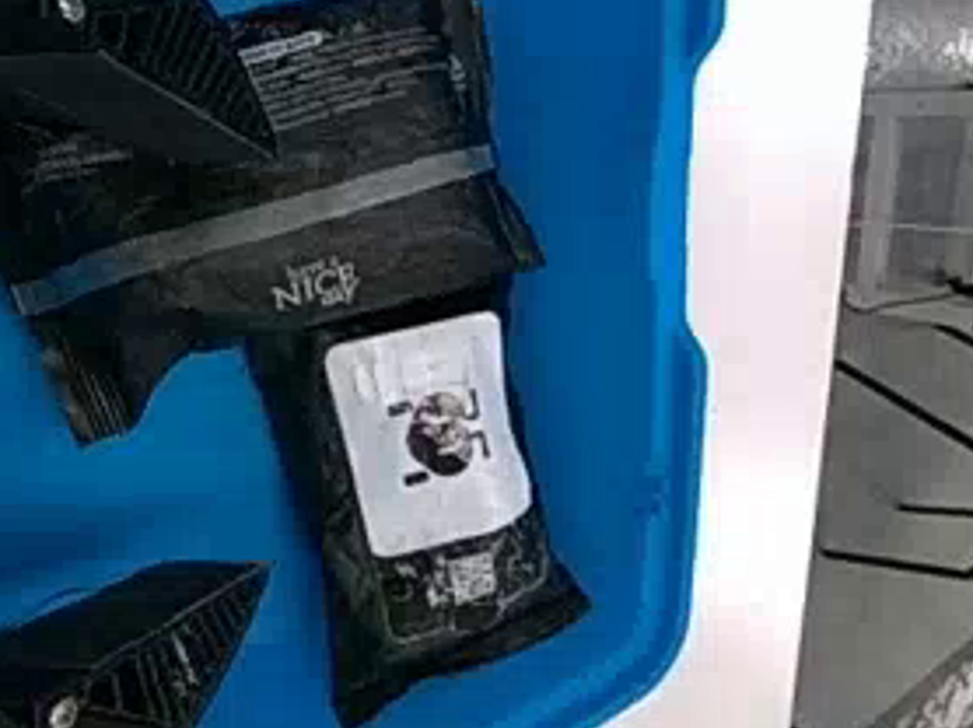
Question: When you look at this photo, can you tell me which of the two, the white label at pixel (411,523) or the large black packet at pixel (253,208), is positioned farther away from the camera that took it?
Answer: The white label

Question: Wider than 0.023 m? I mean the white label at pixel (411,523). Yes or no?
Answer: Yes

